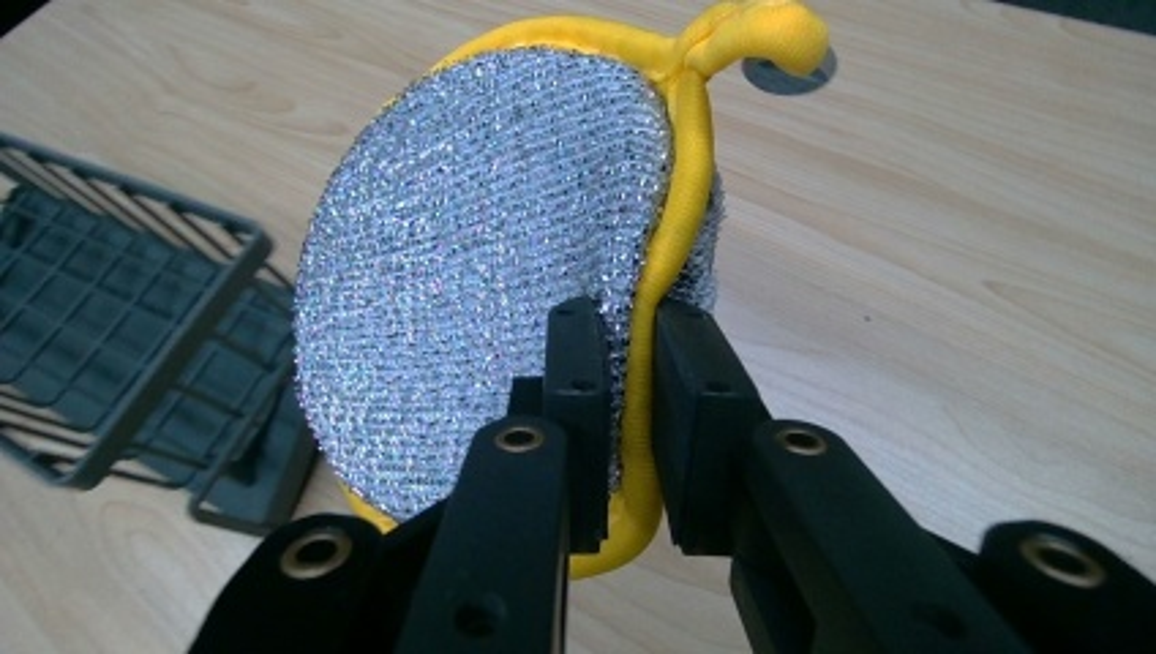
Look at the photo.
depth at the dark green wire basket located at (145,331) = 29.6 centimeters
